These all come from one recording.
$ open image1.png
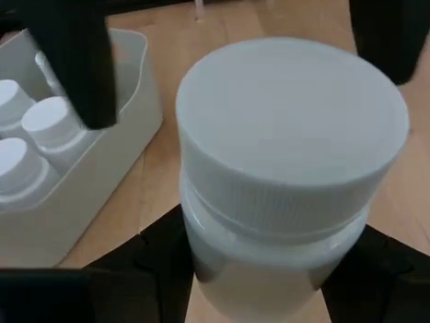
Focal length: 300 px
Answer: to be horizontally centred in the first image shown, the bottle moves right.
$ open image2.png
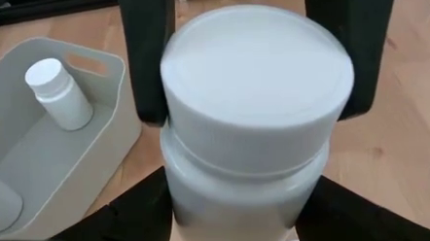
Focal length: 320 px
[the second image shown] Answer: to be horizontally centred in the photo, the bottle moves right.
